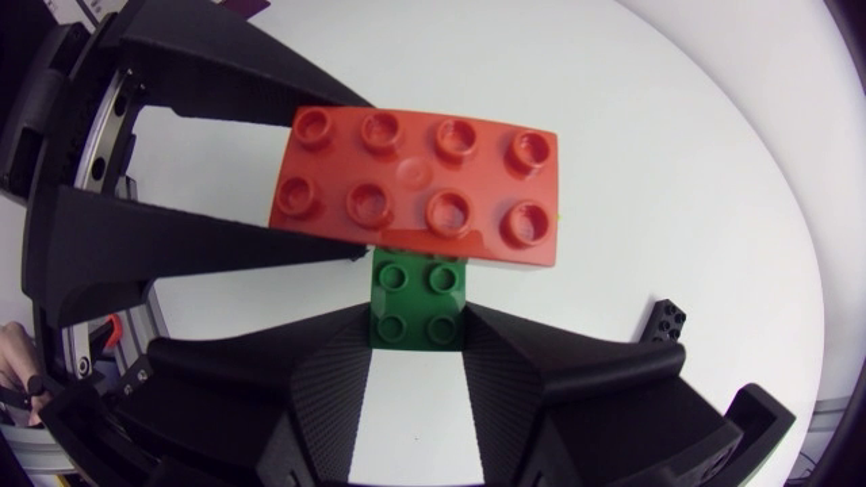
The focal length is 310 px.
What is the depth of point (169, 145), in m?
0.320
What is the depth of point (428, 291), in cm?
9.7
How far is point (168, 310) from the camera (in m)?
0.240
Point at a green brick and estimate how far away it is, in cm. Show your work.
Pixel: (421, 294)
Opposite edges: (371, 298), (464, 303)
Span in pixels = sqrt((464 - 371)**2 + (303 - 298)**2) = 93 px
Real span ~ 3.0 cm
Distance from the camera = focal length * real span / span in pixels = 310 * 3.0 / 93 = 10.0 cm
